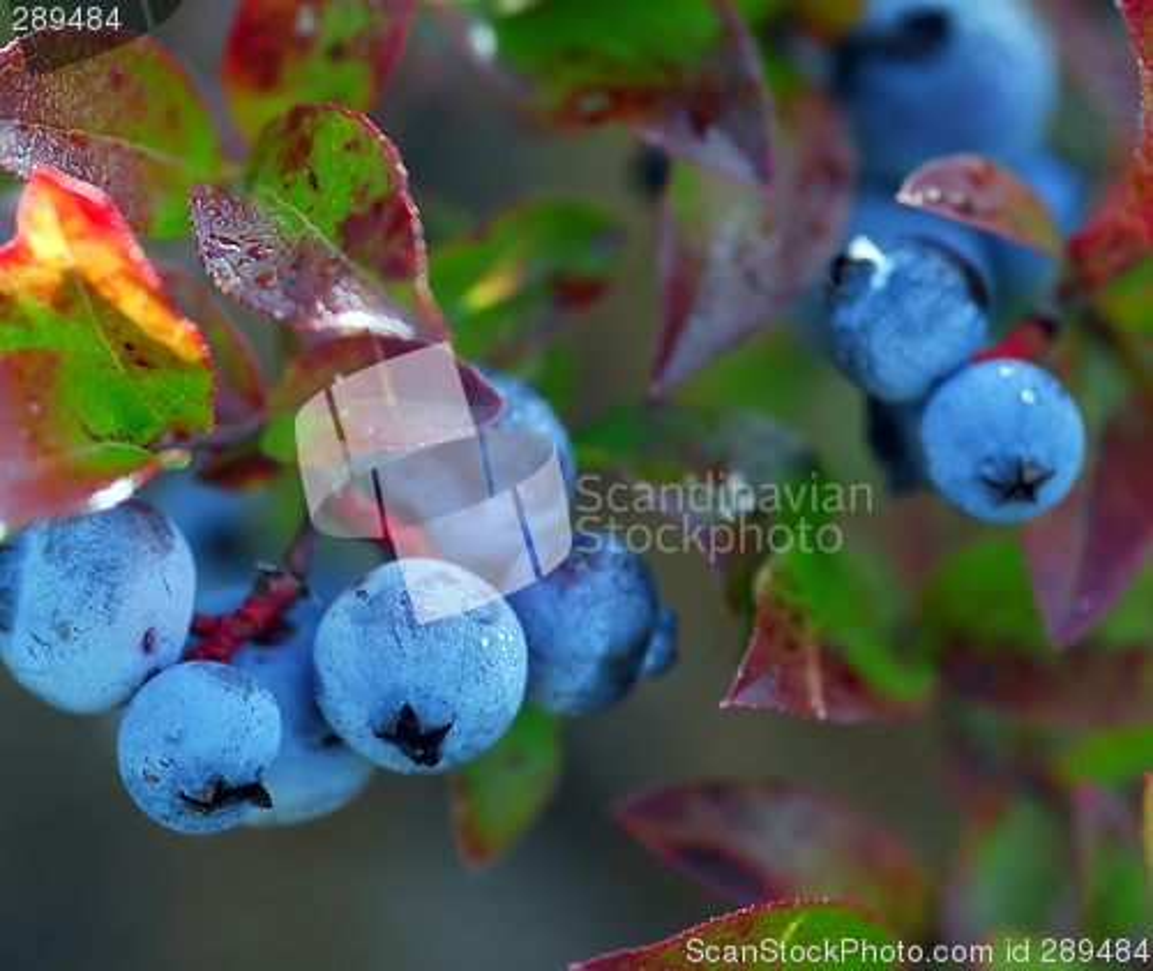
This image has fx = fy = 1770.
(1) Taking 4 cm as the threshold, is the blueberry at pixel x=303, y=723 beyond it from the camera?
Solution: yep
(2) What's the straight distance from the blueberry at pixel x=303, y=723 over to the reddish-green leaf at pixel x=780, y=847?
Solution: The vector from the blueberry at pixel x=303, y=723 to the reddish-green leaf at pixel x=780, y=847 has a length of 3 cm.
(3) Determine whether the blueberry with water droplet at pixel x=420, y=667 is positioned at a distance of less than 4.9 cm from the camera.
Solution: nope
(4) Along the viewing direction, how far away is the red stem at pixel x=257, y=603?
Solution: The red stem at pixel x=257, y=603 lies at roughly 8 cm from the camera.
